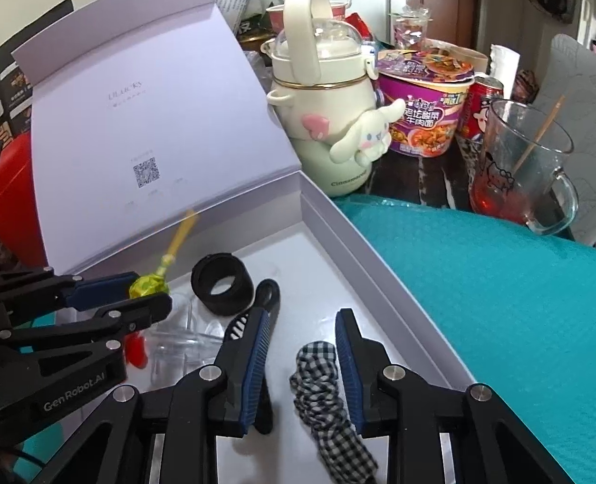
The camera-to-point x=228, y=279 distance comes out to 221 mm.
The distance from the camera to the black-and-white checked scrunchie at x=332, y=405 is 136 mm.
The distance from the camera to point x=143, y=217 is 191 mm.
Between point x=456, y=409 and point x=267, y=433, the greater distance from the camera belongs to point x=267, y=433.
